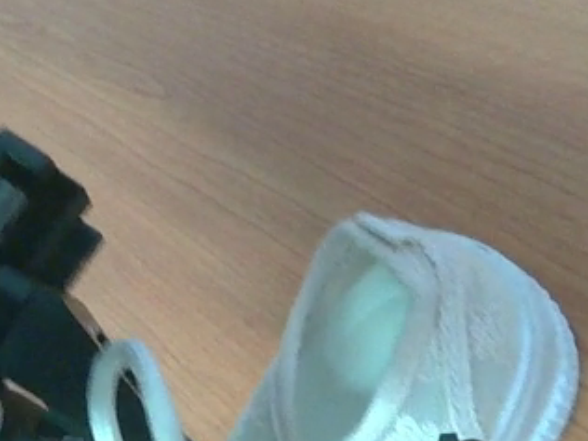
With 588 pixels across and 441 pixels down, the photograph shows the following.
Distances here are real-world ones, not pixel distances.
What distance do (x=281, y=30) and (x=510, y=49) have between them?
0.393 ft

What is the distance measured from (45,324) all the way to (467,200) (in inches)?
7.06

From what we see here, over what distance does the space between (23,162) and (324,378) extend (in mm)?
107

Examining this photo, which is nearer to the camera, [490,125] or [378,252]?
[378,252]

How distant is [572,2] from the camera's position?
29.8cm

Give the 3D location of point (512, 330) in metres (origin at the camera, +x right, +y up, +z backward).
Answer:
(0.060, -0.030, -0.203)

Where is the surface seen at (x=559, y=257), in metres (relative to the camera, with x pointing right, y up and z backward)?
(0.092, -0.013, -0.258)

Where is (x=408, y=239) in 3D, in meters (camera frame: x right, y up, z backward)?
(0.030, -0.005, -0.192)

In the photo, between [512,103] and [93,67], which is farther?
[93,67]

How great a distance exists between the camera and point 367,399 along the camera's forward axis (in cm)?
20.8

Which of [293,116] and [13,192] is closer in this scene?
[13,192]

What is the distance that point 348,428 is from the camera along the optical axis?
8.05 inches

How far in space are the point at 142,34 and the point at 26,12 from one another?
0.425 ft

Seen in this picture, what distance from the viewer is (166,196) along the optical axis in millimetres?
359

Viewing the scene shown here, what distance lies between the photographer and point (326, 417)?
21.0cm

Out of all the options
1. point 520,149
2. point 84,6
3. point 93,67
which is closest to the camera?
point 520,149

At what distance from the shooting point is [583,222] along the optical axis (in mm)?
259

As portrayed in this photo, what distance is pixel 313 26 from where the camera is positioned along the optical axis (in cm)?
36.1

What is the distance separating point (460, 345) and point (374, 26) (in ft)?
0.64

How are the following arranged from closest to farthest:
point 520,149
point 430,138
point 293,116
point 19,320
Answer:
point 19,320, point 520,149, point 430,138, point 293,116

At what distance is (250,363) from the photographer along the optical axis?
297 millimetres

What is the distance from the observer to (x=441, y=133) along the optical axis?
301mm

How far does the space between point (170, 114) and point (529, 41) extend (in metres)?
0.18
